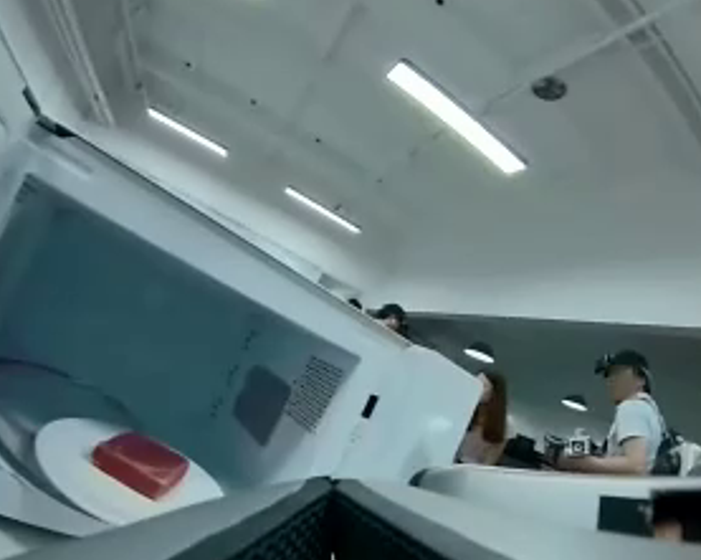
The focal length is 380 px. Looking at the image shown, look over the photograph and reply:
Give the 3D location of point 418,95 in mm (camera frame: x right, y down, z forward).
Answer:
(474, -1266, 2456)

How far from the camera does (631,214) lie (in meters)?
2.776

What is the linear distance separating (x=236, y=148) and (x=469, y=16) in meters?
4.213

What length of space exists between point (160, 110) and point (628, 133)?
5.814 m

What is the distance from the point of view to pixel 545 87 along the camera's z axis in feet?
6.393

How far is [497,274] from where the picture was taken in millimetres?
3936

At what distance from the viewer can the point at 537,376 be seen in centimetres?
487.7

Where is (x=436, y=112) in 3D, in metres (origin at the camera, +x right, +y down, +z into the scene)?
(0.609, -1.173, 2.534)

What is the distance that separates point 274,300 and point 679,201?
342.5 centimetres

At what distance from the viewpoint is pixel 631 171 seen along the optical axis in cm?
280.8

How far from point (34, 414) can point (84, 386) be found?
13.8 centimetres

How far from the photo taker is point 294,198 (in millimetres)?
6051

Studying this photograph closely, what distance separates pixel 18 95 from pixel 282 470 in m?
0.338

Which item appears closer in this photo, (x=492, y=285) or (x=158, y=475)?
(x=158, y=475)

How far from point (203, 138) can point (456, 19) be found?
13.457ft

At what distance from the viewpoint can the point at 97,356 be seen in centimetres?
39.8

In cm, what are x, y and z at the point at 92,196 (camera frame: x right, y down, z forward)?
(-15.0, -4.9, 19.3)

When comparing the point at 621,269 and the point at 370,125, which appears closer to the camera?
the point at 621,269

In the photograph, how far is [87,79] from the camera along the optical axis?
384.1 cm

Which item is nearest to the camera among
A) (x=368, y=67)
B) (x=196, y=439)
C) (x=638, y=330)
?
(x=196, y=439)

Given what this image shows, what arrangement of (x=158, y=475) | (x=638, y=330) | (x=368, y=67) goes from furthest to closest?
(x=368, y=67) > (x=638, y=330) > (x=158, y=475)

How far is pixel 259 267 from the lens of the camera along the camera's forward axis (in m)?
0.259

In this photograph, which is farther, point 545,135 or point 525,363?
point 525,363
